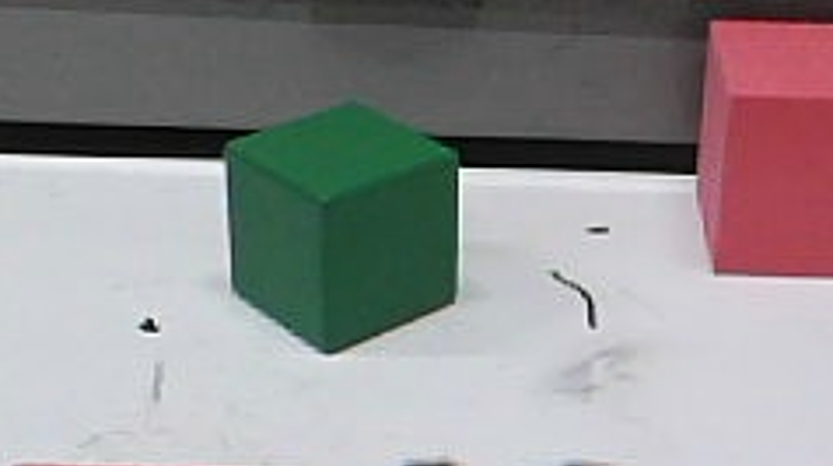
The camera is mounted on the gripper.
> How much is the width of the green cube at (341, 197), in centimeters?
approx. 6.4 cm
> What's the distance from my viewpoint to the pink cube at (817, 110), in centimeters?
approx. 49.4 cm
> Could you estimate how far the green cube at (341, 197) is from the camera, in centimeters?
approx. 45.5 cm
